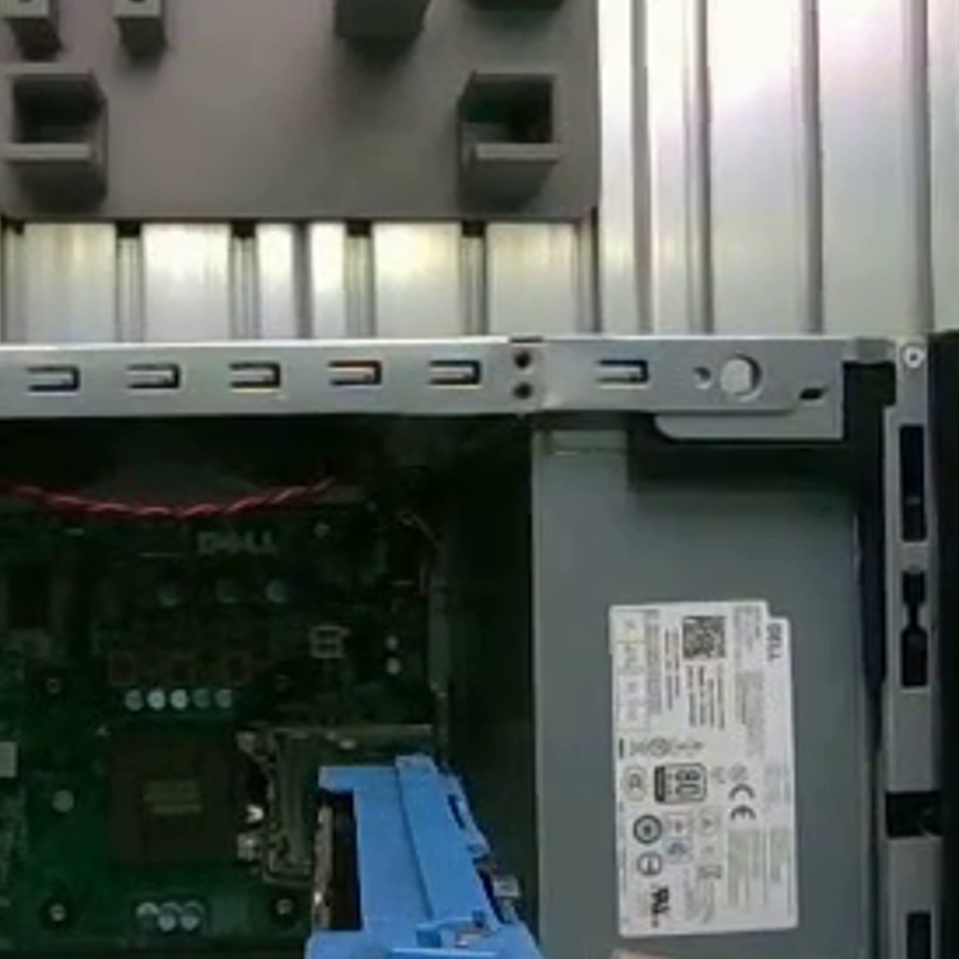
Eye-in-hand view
- Tell me the distance from the viewpoint to the white label at pixel [701, 670].
- 32.3 cm
- Looking at the white label at pixel [701, 670], how wide is it?
- 4.2 cm
- Guess how far the motherboard is from the lens.
- 45.6 cm
- How long is the white label at pixel [701, 670] at its longest point?
- 7.7 cm
